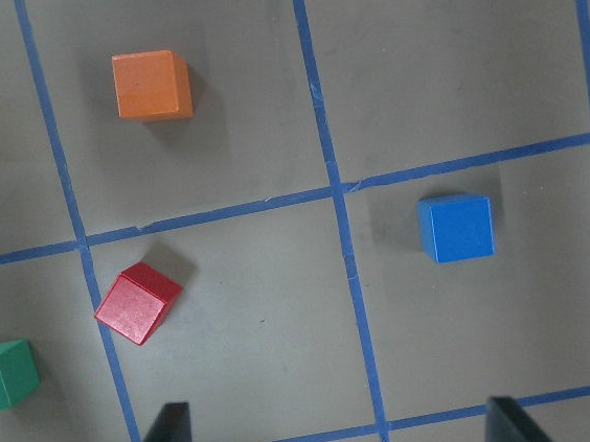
Does the red block appear on the right-hand side relative to the gripper?
No
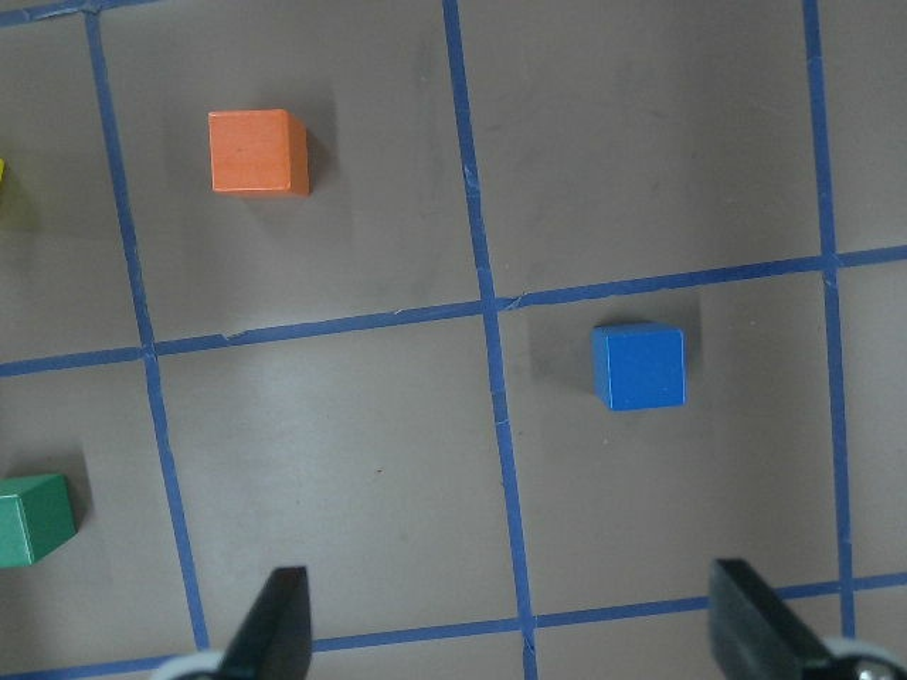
Does the green cube appear on the right-hand side relative to the gripper?
No
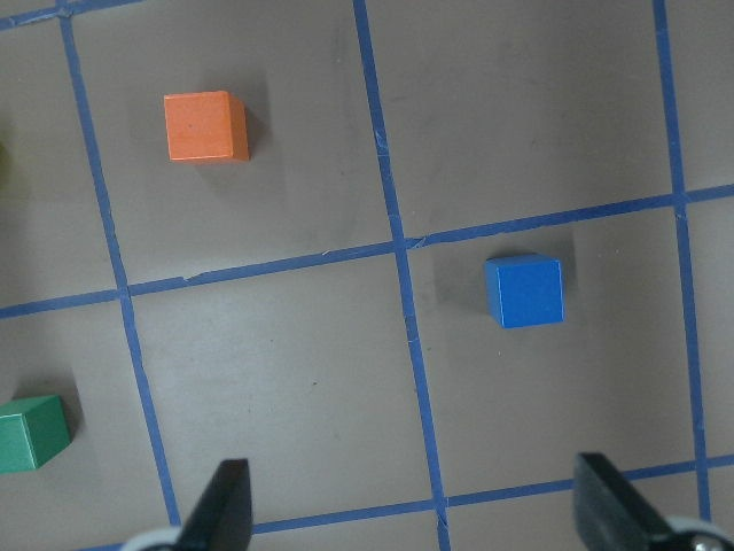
Does the green cube appear on the right-hand side relative to the gripper?
No
